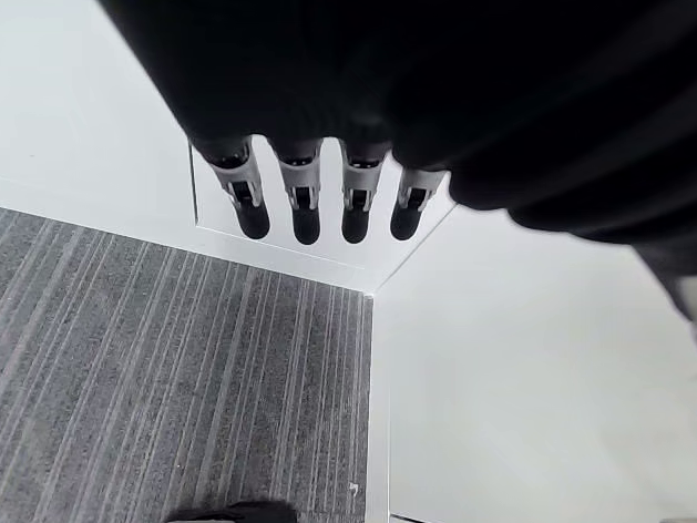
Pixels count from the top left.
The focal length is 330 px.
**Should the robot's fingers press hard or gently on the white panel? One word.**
Gently

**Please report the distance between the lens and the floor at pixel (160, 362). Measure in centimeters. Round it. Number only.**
59

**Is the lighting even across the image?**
No, the white surfaces are bright while the dark shape at the top is almost black.

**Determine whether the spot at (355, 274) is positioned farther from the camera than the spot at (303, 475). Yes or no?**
Yes

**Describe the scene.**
A robot hand with black-tipped grey fingers reaches down from the top of the view, beneath a large dark shape. Behind it, plain white surfaces meet at a corner. A grey striped carpet covers the lower left.

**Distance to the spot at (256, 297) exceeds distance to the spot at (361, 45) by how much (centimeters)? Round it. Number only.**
63

